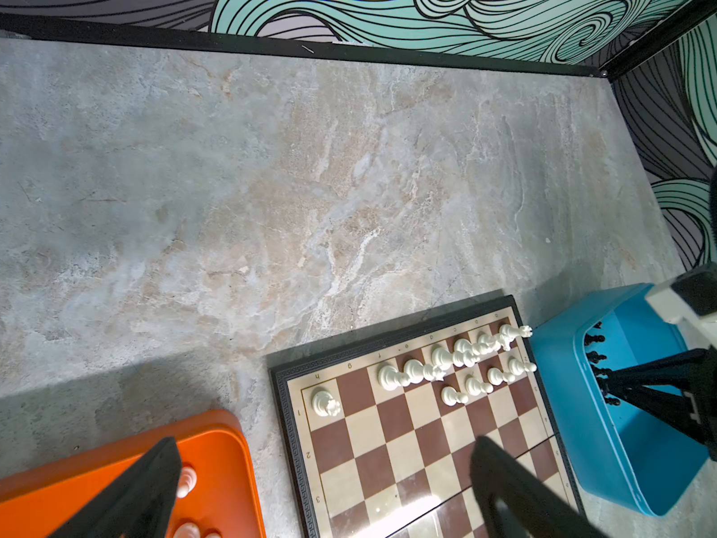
(1) Is the bare brown square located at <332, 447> wider than what fits between fingers that open to 0.6 inches? True or false?
Solution: True.
(2) Pretend the robot grabs the board located at <377, 460> and brings it to the orange tray located at <24, 516>. Does the gripper carry it left or right in the frame?
Solution: Left.
(3) Which vertical direction in the frame gets the white pawn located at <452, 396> over to the orange tray located at <24, 516>?
Solution: Down.
(4) The white pawn is where the orange tray located at <24, 516> needs to go. Does it have to move closer to the camera or farther from the camera?
Solution: Farther.
(5) How do I get the bare brown square located at <332, 447> to the location of the orange tray located at <24, 516>? Answer in camera directions: left/right, up/down, forward/back.
Solution: Left by 7.7 inches, down by 0.4 inches and back by 2.3 inches.
(6) Relative to the white pawn located at <452, 396>, how far left/right, up/down and forward/back is the board located at <377, 460>, using the camera's directions?
Solution: Left by 2.9 inches, down by 1.6 inches and back by 1.0 inches.
